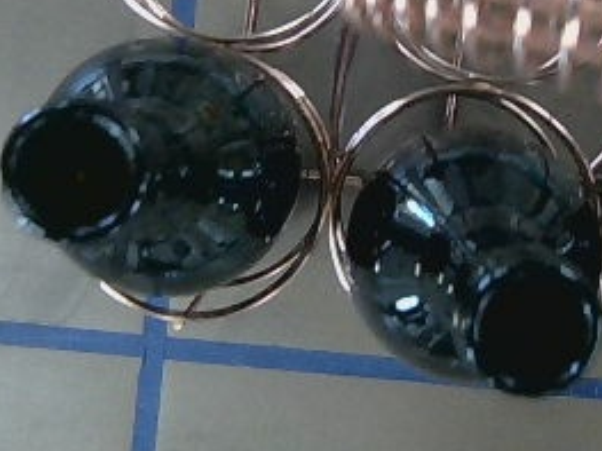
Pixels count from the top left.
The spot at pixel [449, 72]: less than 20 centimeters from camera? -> no
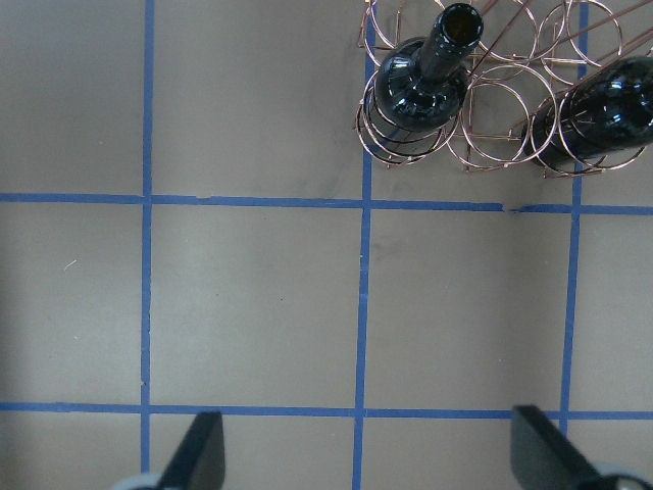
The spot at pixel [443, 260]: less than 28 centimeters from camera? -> no
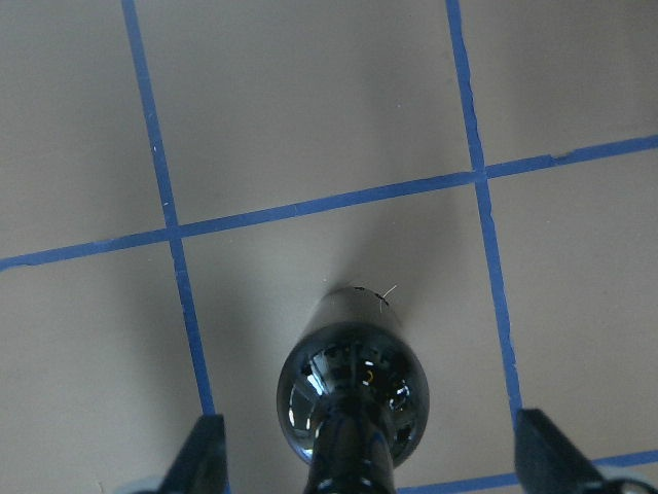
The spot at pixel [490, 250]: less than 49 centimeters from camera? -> yes
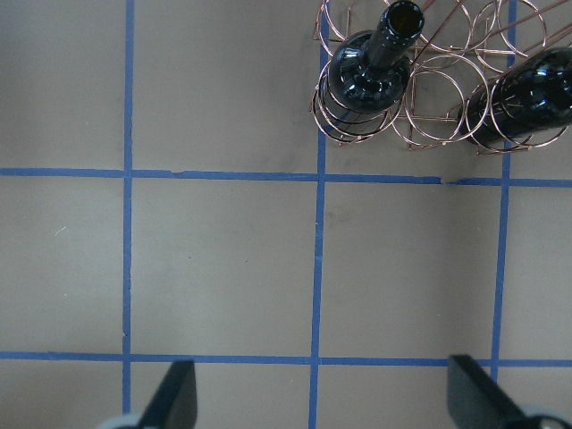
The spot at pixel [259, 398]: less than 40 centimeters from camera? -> no
